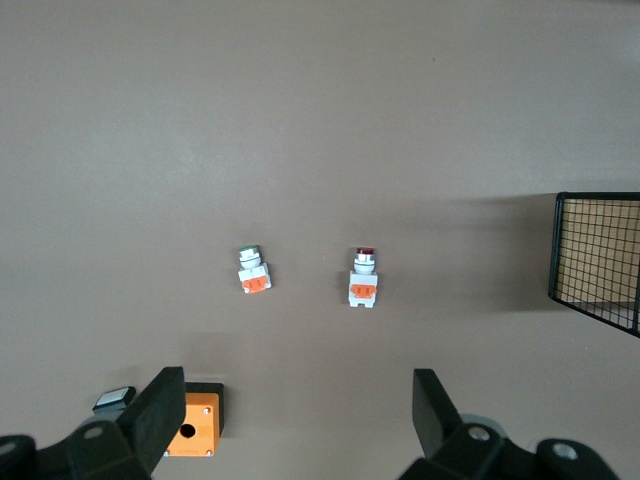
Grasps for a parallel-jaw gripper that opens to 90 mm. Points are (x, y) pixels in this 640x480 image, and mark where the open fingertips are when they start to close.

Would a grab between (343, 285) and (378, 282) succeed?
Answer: Yes

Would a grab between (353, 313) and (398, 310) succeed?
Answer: No

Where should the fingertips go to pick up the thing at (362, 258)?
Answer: [[341, 274], [381, 277]]

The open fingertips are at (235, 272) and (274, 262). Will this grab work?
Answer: Yes

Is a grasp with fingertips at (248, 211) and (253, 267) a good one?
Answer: No

